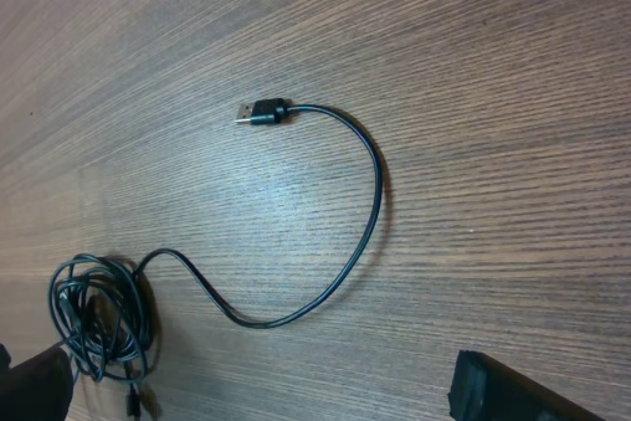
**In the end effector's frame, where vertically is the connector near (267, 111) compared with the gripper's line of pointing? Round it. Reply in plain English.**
Roughly 3 centimetres up.

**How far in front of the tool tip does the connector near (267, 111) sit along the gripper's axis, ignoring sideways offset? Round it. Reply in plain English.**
Around 16 centimetres forward.

